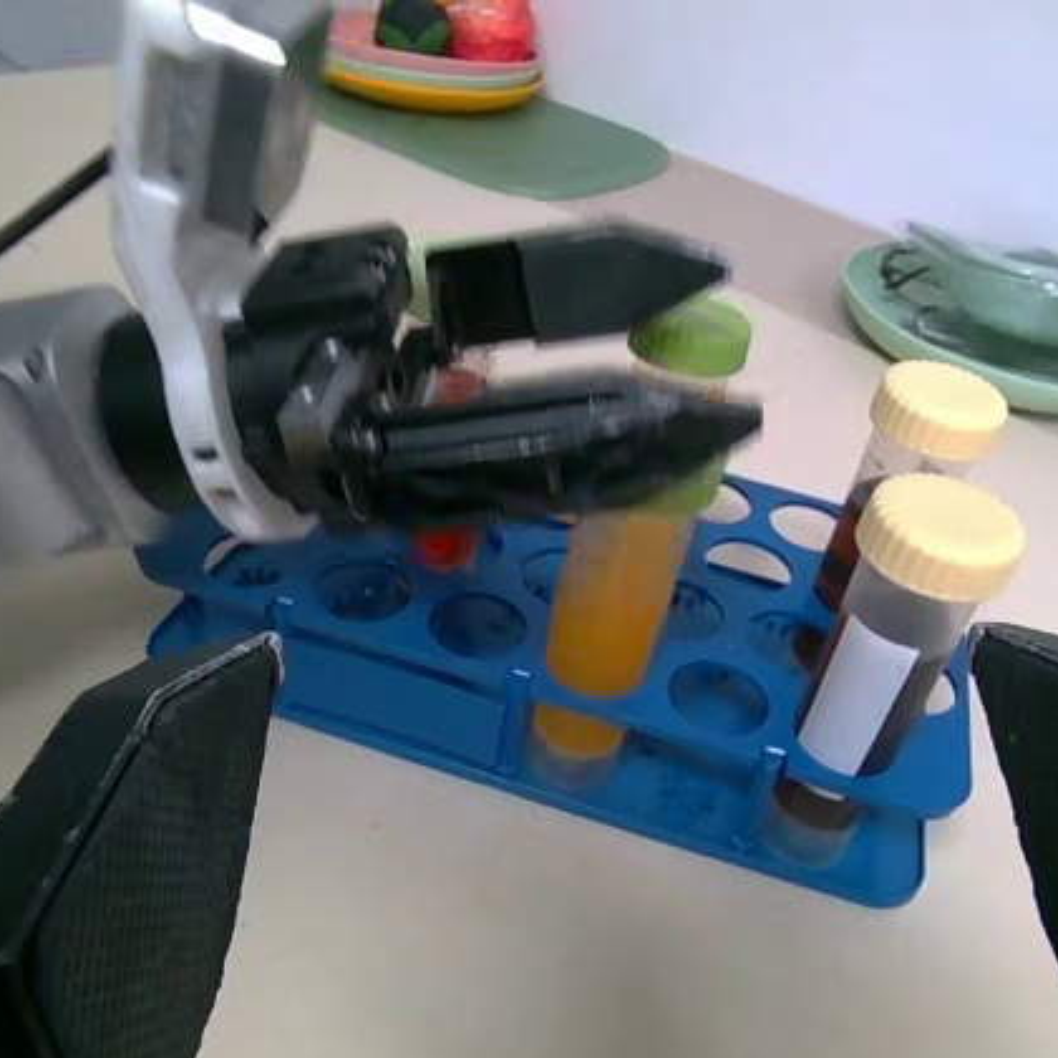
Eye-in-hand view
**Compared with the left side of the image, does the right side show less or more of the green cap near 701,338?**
More.

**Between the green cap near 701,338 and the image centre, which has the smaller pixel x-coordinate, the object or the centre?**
The centre.

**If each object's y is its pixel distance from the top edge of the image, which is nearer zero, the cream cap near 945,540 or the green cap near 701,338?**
The green cap.

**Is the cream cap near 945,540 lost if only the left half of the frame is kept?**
Yes.

